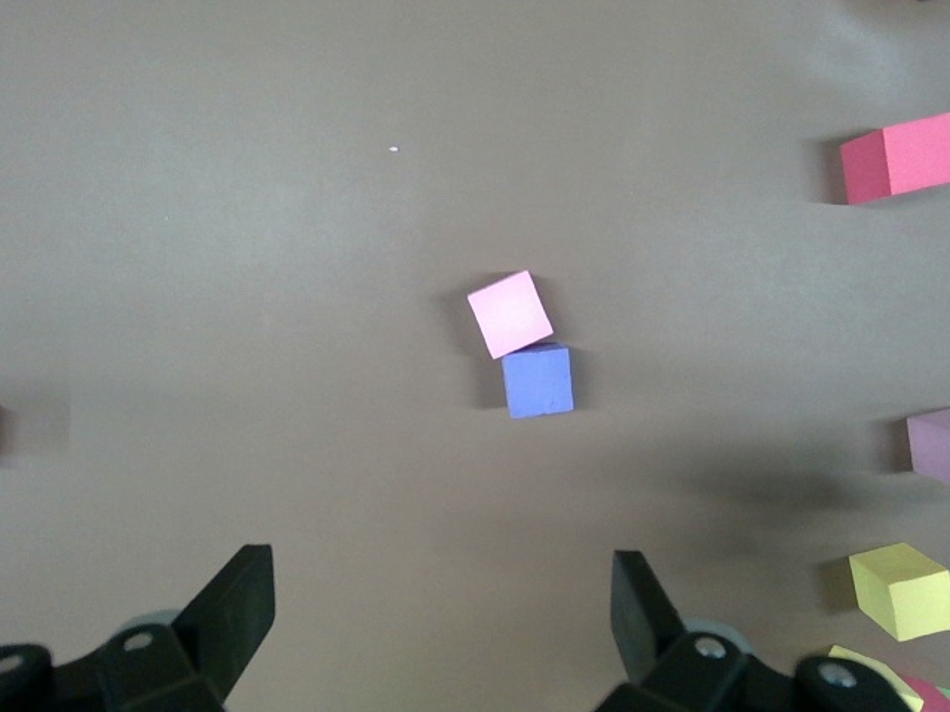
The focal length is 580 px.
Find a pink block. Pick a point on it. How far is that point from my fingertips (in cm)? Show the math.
Where the fingertips would meet: pixel (443, 579), depth ~ 16.4 cm
Pink block: pixel (509, 312), depth ~ 51.9 cm
Ahead = object depth - fingertip depth = 51.9 - 16.4 = 35.5 cm
Right of the fingertips ~ 3.8 cm
Down from the fingertips ~ -10.7 cm
Total distance = sqrt(ahead**2 + right**2 + down**2) = sqrt(35.5**2 + 3.8**2 + (-10.7)**2) = 37.3 cm
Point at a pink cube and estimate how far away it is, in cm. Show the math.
Pixel: (898, 159)
Edge pixels: (891, 127), (906, 192)
Span in the image = sqrt((906 - 891)**2 + (192 - 127)**2) = 67 px
True span ~ 5.9 cm
Distance from the camera = focal length * true span / span in the image = 580 * 5.9 / 67 = 51.1 cm
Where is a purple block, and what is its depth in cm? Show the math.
Pixel: (536, 370)
Edge pixels: (534, 346), (543, 414)
Span in the image = sqrt((543 - 534)**2 + (414 - 346)**2) = 69 px
True span ~ 6.3 cm
Distance from the camera = focal length * true span / span in the image = 580 * 6.3 / 69 = 53.0 cm
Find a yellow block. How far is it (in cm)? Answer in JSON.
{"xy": [901, 586], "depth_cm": 55.7}
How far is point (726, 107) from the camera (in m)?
0.554
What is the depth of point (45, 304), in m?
0.576
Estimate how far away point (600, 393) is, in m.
0.591
